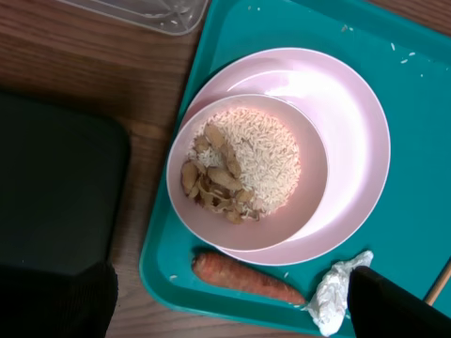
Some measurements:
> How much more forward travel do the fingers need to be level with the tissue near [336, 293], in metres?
0.143
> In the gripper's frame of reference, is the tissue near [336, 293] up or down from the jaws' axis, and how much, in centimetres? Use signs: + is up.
-16.6
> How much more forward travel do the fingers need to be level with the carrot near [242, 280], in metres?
0.132
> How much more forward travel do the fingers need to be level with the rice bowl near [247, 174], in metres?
0.149
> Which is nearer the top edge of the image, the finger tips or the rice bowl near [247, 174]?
the rice bowl near [247, 174]
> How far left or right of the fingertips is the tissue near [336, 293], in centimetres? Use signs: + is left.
-10.1
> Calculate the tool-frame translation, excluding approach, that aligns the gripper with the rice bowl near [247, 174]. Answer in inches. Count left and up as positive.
[-0.4, -1.5]
